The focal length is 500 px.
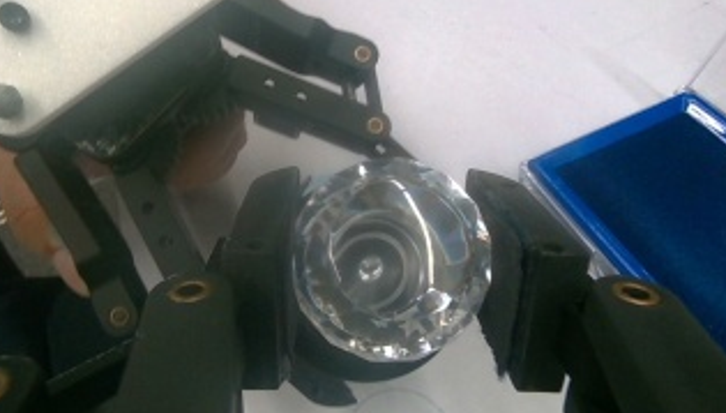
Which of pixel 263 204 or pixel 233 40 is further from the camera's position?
pixel 233 40

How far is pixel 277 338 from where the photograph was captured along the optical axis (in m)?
0.077

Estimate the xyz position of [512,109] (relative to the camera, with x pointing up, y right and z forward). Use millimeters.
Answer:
(51, 78, 263)

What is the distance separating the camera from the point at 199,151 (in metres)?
0.173

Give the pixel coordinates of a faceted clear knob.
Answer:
(390, 259)

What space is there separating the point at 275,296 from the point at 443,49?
0.256 m

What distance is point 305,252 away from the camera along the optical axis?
0.085 m

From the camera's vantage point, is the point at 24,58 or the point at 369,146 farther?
the point at 369,146

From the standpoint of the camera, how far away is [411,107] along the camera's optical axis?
27.6 cm

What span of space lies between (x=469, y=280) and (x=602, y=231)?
0.450ft

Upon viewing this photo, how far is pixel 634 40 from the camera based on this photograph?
0.278 meters

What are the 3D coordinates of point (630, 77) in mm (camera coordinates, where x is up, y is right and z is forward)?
(67, 138, 263)

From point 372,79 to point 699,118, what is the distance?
16.0cm

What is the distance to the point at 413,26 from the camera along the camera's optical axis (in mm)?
316

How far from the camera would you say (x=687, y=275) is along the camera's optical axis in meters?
0.184

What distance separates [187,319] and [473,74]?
24.9cm

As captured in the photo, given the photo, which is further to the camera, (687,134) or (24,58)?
(687,134)

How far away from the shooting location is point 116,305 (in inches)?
5.12
